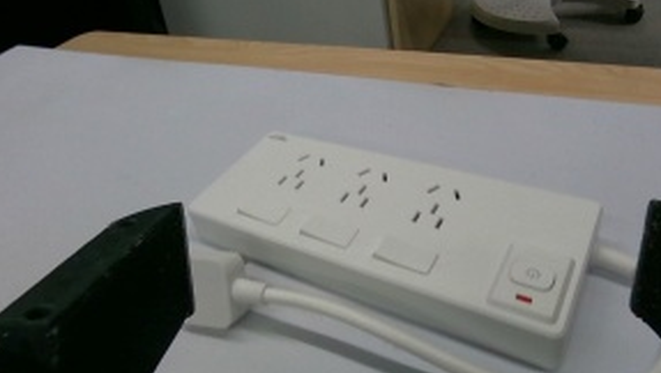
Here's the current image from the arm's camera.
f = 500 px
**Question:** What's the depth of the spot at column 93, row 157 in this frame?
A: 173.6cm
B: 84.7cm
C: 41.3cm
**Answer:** C

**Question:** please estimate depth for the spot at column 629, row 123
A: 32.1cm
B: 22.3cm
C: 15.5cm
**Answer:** A

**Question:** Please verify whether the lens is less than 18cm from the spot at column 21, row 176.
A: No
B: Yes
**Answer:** A

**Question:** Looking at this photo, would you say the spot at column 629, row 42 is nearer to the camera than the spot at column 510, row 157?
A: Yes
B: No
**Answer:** B

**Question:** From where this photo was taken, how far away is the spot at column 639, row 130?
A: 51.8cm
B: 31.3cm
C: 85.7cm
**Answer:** B

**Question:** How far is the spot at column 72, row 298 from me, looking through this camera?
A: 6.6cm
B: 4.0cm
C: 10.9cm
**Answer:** A

